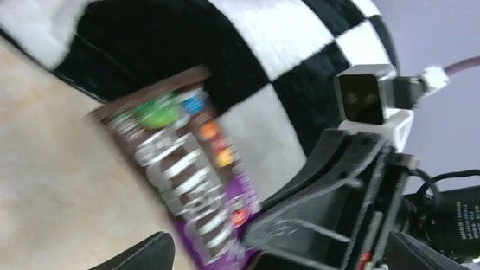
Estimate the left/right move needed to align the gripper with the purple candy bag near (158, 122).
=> 5.4cm left
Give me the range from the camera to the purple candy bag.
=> 16.8cm
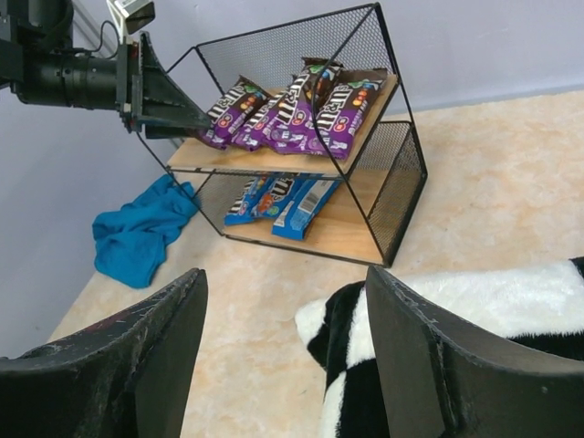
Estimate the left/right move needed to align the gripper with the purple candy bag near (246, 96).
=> 6.0cm left
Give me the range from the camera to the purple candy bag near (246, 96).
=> 51.5cm
